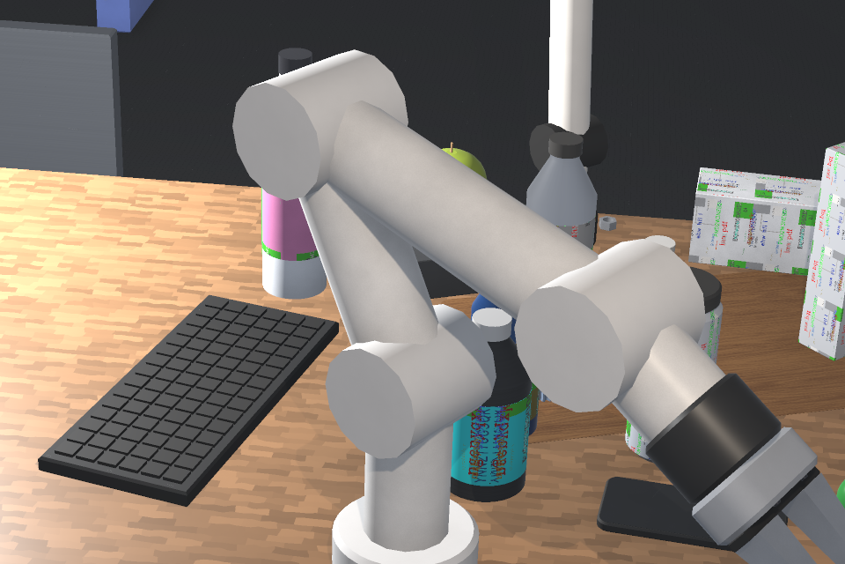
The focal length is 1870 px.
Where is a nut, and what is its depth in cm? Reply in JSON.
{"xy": [607, 223], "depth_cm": 189.3}
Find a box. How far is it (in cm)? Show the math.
Position in the image: (753, 221)
Endpoints: (749, 268), (760, 173)
Span in the image = √((760 − 749)² + (268 − 173)²) = 96 px
Real span ≈ 9.5 cm
Depth = focal length × real span / span in the image = 1870 × 9.5 / 96 = 185.1 cm
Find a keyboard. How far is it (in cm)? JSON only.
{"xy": [190, 400], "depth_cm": 154.3}
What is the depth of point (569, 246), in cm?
115.5
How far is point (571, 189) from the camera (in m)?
1.652
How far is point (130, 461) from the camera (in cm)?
145.9
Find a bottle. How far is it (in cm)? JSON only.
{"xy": [495, 424], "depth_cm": 142.3}
